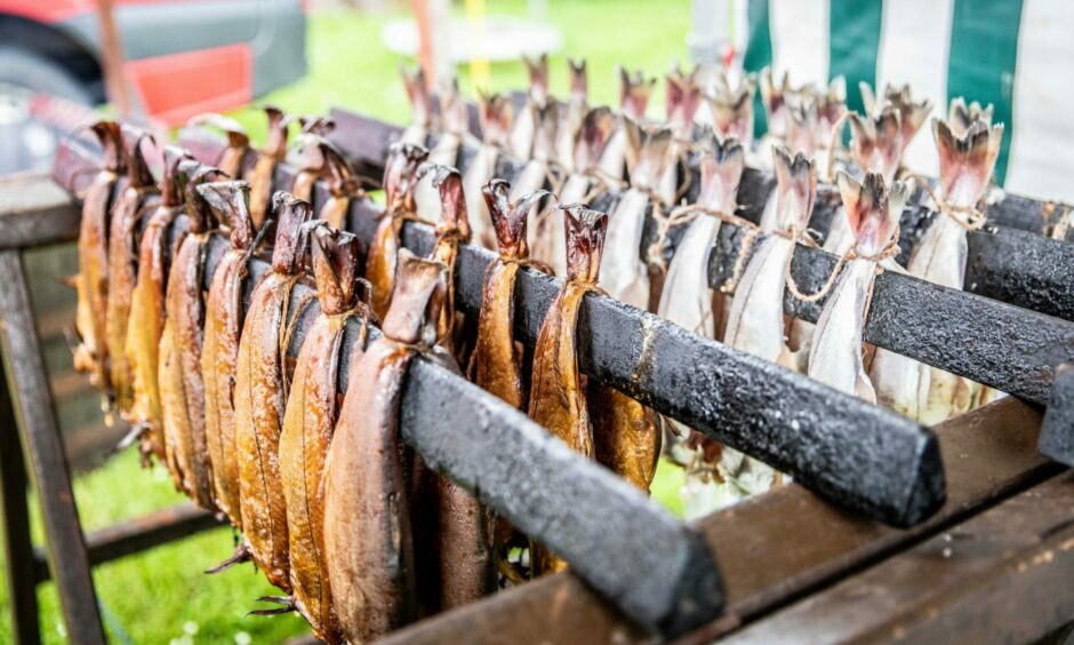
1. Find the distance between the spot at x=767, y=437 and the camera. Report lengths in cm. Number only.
98.6
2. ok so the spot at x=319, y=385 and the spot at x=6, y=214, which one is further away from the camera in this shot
spot at x=6, y=214
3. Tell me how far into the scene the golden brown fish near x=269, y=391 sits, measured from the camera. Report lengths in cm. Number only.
116.8
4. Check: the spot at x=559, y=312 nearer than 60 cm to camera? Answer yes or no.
No.
